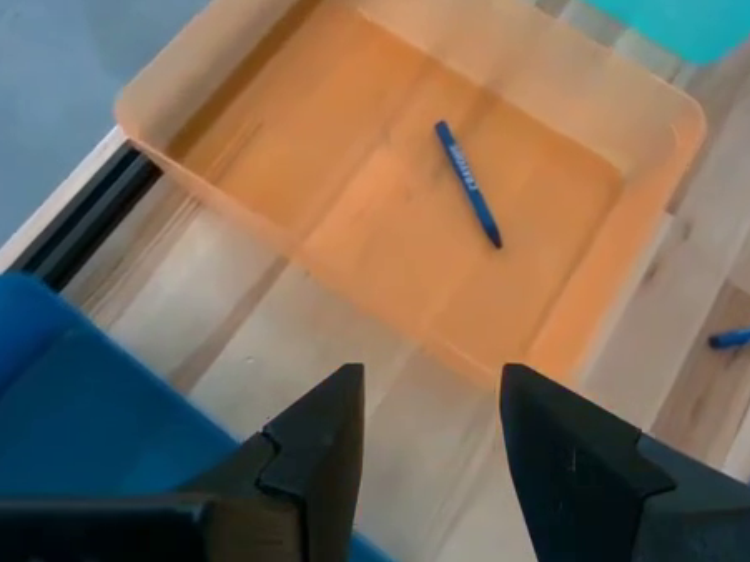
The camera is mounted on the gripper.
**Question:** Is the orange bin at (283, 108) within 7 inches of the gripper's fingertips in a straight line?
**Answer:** No.

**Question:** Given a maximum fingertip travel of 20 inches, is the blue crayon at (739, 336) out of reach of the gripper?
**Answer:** No.

